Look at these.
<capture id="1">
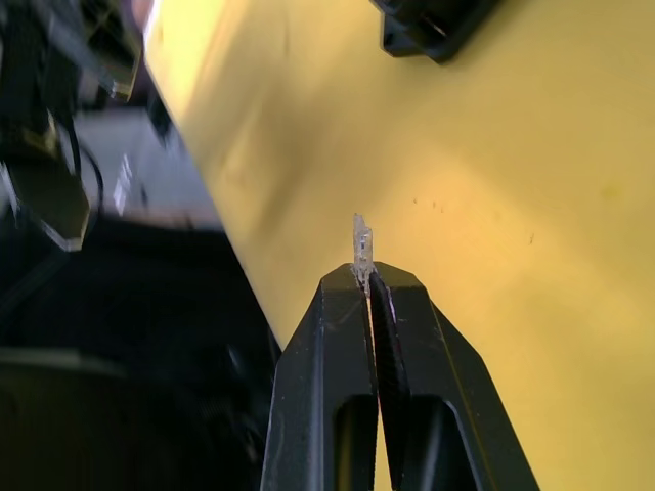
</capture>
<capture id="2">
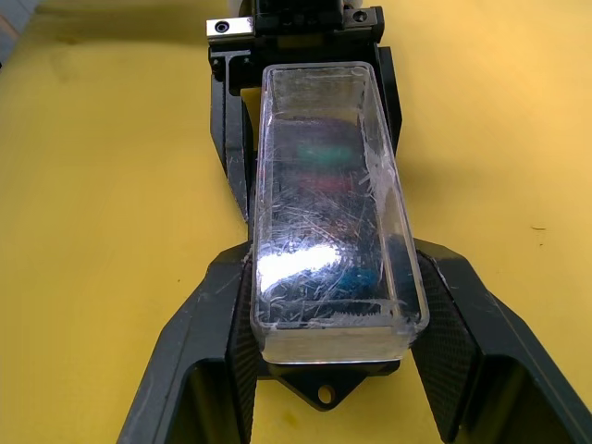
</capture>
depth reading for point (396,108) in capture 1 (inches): 6.3
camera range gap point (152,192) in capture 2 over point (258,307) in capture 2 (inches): 2.7
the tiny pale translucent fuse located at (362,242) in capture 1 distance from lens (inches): 3.8
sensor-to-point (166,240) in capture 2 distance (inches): 5.2
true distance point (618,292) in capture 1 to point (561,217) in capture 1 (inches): 0.9
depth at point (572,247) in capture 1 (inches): 4.2
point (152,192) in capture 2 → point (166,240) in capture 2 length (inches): 0.9
